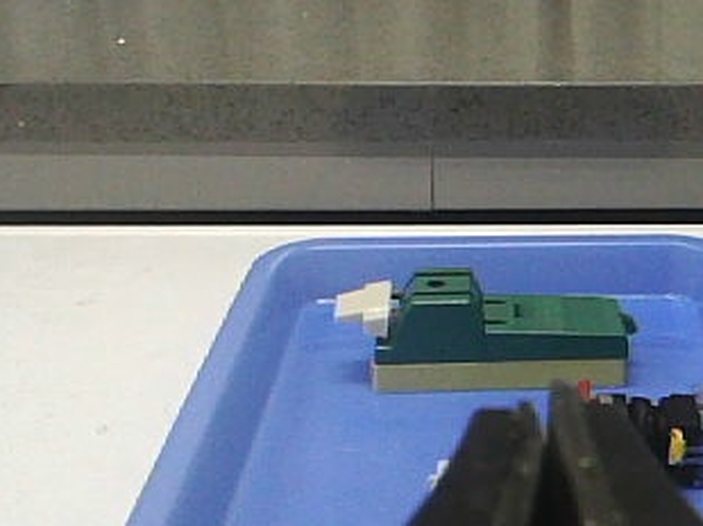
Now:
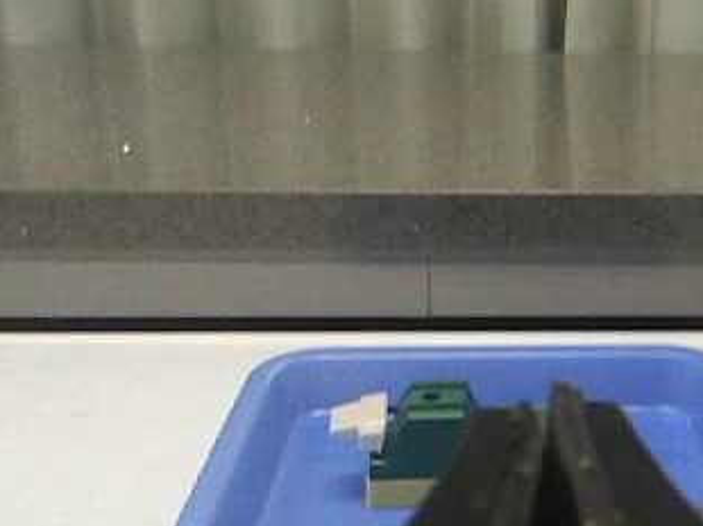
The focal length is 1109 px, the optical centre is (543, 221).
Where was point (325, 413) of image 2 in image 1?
[329, 301]
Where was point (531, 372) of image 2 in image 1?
[535, 260]
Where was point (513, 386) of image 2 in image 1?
[517, 273]
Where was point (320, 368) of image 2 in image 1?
[323, 258]
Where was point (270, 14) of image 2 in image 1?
out of view
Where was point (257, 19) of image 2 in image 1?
out of view
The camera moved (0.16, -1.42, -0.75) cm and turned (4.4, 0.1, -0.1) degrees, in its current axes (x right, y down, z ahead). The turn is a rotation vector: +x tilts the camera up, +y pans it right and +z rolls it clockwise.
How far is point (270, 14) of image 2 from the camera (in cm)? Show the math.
Same point in image 1: out of view, so can't triangulate
Depth by eye: about 123.0 cm
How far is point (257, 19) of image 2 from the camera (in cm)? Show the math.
Same point in image 1: out of view, so can't triangulate
Depth by eye: about 124.6 cm
